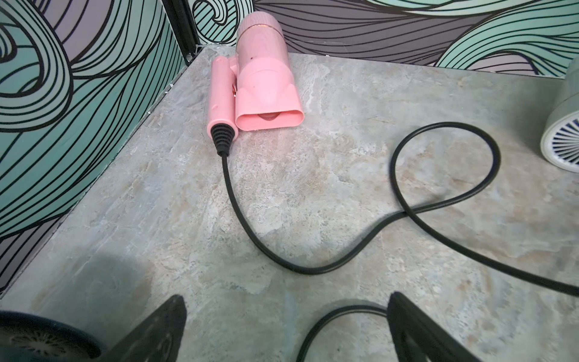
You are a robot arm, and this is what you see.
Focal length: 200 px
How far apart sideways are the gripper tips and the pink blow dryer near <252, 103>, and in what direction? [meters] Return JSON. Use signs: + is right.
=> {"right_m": -0.034}
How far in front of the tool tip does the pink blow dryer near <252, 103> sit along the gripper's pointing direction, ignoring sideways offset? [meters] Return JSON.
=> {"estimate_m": 0.160}
